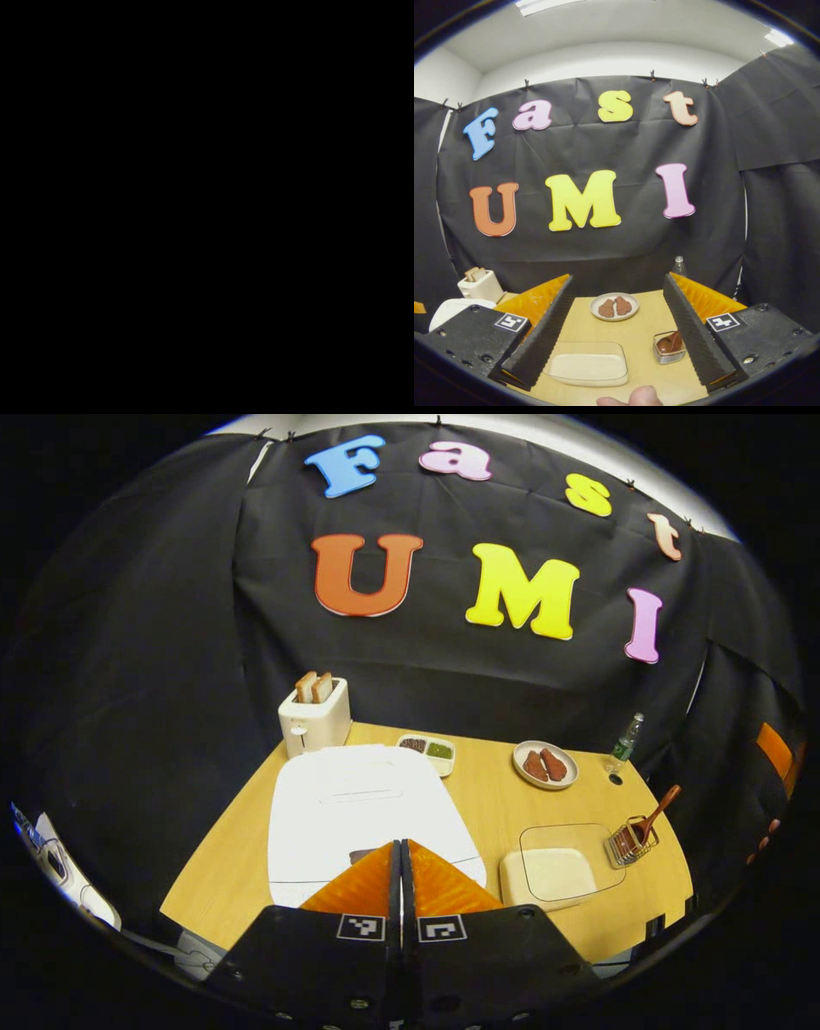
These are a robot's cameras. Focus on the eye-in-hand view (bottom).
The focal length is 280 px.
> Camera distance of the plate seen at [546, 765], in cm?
64.6cm
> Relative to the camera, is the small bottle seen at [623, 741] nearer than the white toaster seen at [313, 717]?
no
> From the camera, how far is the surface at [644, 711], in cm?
72.2cm
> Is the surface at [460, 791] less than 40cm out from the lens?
no
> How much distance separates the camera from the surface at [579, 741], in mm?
829mm
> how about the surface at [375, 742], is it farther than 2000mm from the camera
no
